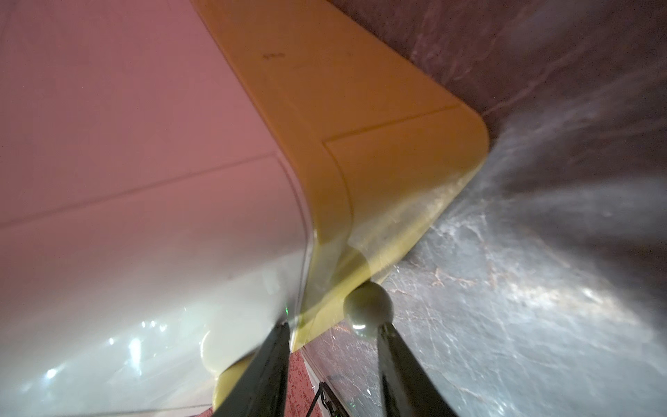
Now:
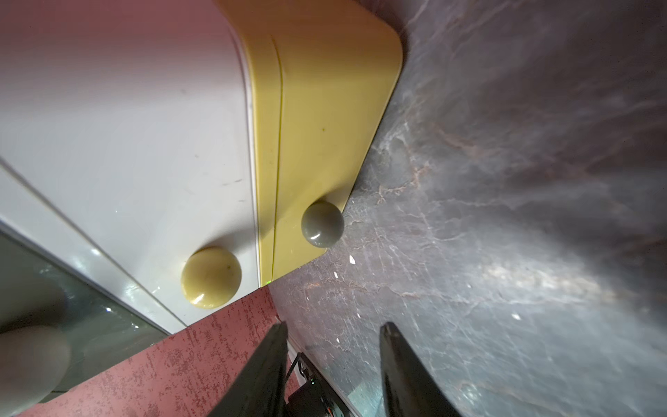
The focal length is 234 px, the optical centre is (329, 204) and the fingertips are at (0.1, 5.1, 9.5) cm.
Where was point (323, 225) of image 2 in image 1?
[368, 313]
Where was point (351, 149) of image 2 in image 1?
[408, 237]
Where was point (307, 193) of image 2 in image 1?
[354, 282]
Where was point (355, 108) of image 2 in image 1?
[421, 208]
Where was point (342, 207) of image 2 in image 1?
[384, 278]
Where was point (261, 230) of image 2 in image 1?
[301, 325]
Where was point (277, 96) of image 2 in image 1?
[341, 237]
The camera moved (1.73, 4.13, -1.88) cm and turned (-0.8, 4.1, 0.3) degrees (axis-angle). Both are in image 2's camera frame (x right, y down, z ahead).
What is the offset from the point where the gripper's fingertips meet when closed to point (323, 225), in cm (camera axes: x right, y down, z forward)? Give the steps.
Same point in image 1: (368, 313)
Lens distortion: small
Without the rotation = (368, 313) rotated by (0.8, -4.1, -0.3) degrees = (351, 308)
Shift in y = 308 - 225 = 83 px
Pixels from centre = 308 - 204 = 104 px
Depth = (focal length * move down - pixels from centre * move ahead) / shift = (234 * 4.13 - 104 * (-1.88)) / 83 = (966.42 - (-195.52)) / 83 = 1161.94 / 83 = 14.0 cm
Right of the camera = (x - centre x) * depth / focal length = (323 - 329) * 14.0 / 234 = -0.4 cm
Down from the camera = (y - centre y) * depth / focal length = (225 - 204) * 14.0 / 234 = 1.3 cm
From the fingertips = (right, down, depth) - fingertips = (-0.4, 1.3, 14.0) - (0.1, 5.1, 9.5) = (-0.5, -3.8, 4.5) cm
Would the fingertips close on that exact spot? no
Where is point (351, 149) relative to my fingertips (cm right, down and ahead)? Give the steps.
Same point in image 1: (408, 237)
Lens distortion: small, but non-square pixels can throw off triangulation
Depth: about 13.1 cm
Right of the camera: about 1.2 cm
Down from the camera: about -2.8 cm
From the fingertips = (right, down, depth) - fingertips = (1.2, -2.8, 13.1) - (0.1, 5.1, 9.5) = (1.1, -7.9, 3.6) cm
Would the fingertips close on that exact spot? no
